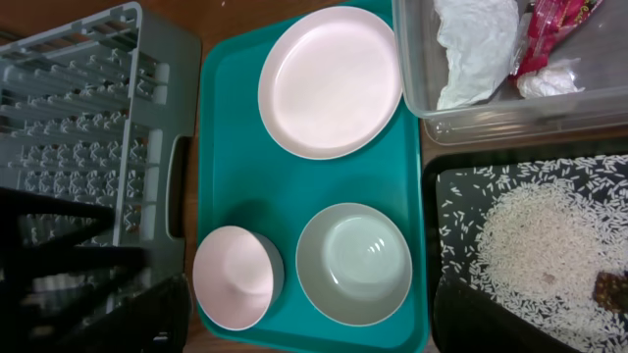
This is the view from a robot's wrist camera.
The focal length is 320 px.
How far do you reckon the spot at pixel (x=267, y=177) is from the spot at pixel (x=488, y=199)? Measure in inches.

10.2in

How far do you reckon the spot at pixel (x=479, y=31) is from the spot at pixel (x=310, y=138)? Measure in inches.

8.1in

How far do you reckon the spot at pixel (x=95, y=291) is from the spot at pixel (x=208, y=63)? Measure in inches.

14.5in

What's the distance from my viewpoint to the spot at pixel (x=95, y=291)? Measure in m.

0.193m

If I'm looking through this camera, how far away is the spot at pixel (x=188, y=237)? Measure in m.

0.475m

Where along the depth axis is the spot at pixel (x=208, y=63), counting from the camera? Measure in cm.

47.2cm

